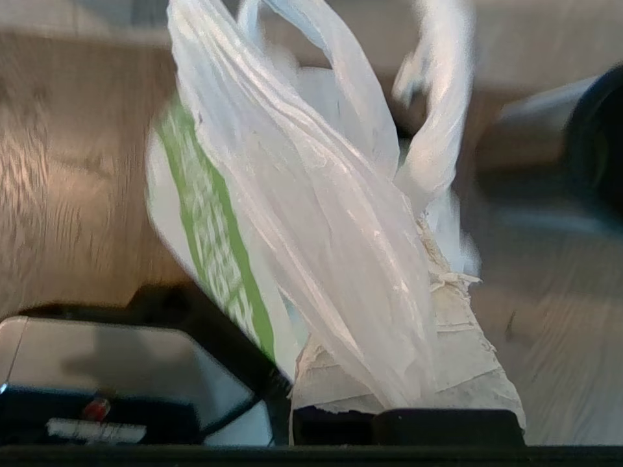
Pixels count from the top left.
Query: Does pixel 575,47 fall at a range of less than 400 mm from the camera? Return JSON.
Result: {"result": false}
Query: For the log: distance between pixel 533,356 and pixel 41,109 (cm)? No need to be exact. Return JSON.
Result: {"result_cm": 105}
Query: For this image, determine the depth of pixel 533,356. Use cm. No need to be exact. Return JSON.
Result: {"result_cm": 77}
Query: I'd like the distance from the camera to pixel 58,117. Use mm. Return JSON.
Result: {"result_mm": 830}
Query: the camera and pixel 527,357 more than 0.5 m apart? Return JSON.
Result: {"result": true}
